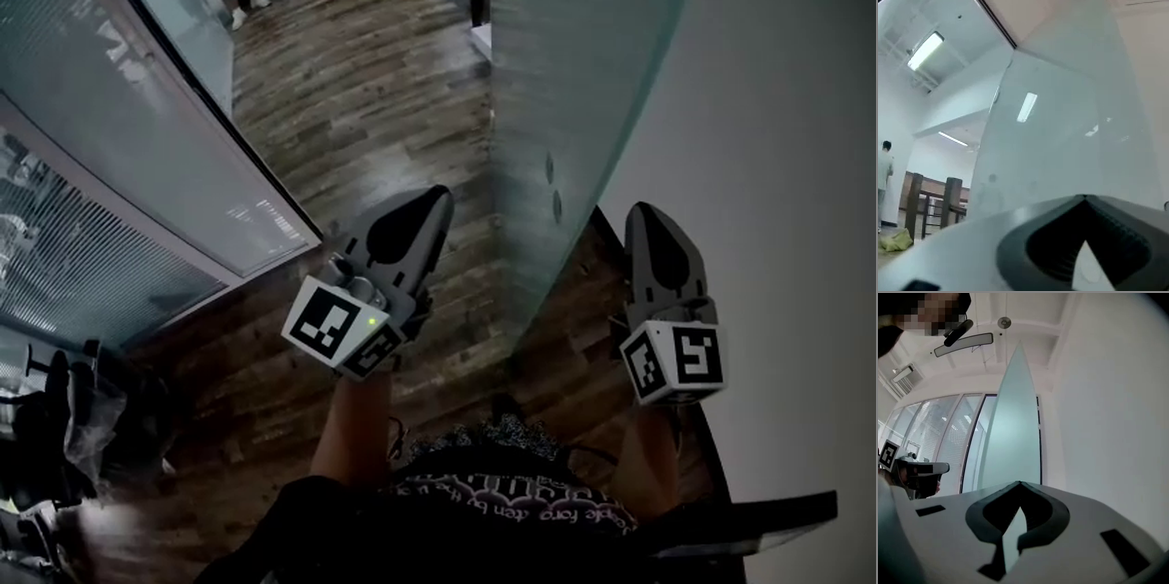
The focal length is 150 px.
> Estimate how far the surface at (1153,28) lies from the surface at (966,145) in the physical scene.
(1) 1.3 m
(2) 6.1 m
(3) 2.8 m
(2)
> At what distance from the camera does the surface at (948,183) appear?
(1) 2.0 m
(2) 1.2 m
(1)
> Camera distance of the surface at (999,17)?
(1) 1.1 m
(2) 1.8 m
(1)
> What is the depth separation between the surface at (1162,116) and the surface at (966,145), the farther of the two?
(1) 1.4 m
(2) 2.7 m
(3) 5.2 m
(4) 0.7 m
(3)
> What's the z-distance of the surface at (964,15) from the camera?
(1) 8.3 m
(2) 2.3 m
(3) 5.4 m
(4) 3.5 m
(2)
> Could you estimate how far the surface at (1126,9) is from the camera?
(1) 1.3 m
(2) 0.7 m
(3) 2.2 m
(1)
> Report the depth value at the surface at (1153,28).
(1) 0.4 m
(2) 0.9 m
(2)
